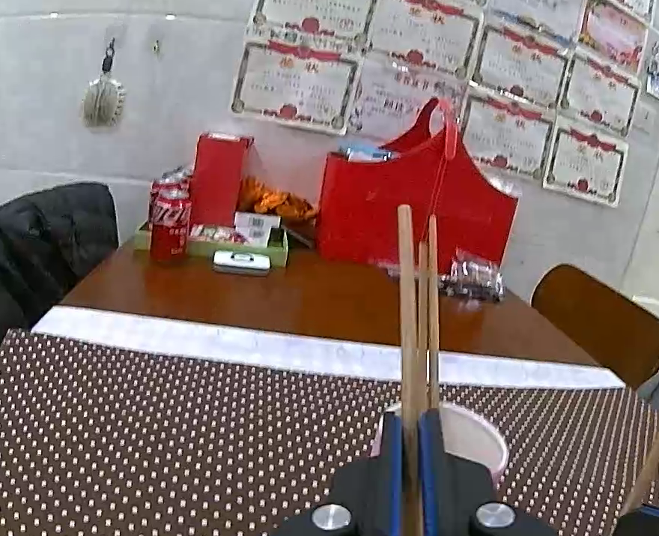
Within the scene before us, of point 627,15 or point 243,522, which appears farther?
point 627,15

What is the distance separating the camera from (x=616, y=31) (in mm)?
1017

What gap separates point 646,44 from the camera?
1.034 m

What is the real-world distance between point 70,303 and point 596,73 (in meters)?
1.328

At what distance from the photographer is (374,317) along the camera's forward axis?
0.692 meters

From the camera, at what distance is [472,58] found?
1.021 meters

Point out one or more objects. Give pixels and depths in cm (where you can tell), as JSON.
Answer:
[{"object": "pale tiled wall", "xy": [50, 56], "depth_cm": 89.5}, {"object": "red bag", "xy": [413, 217]}, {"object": "red box", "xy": [219, 176], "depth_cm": 91.3}, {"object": "brown dotted cloth", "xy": [101, 468], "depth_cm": 30.2}, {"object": "brown chair", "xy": [600, 318], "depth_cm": 88.2}, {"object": "wooden table", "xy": [326, 302], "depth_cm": 71.6}]

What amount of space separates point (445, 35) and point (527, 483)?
100.1cm

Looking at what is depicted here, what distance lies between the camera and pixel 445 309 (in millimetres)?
783

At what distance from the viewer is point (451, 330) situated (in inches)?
27.60

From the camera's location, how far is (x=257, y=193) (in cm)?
98.3

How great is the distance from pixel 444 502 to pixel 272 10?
1.082 m

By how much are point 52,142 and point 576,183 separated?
1397 mm

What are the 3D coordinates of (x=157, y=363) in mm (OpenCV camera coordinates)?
(-183, 96, 456)

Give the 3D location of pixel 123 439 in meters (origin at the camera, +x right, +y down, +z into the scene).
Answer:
(-0.177, 0.136, 0.339)

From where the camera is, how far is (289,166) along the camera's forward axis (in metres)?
1.063

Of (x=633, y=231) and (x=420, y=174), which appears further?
(x=633, y=231)

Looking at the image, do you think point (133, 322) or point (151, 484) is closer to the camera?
point (151, 484)
